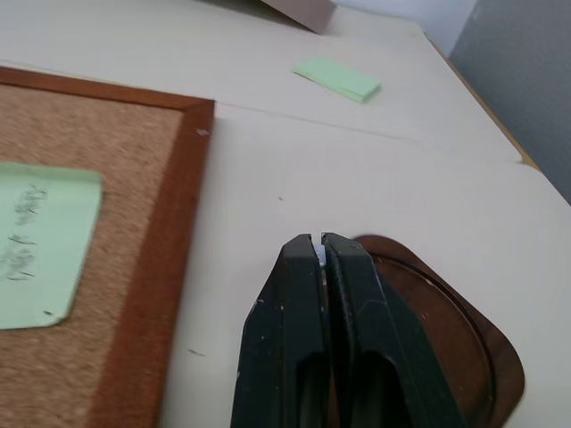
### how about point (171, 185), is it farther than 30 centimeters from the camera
no

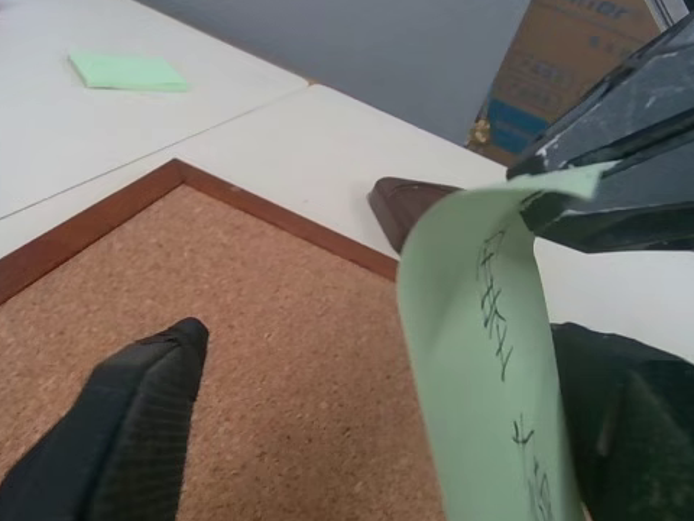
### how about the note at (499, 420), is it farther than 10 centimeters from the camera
no

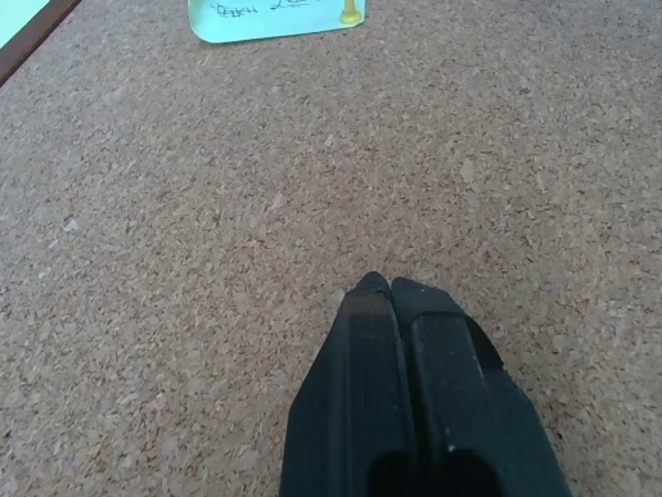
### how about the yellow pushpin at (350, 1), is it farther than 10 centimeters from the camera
yes

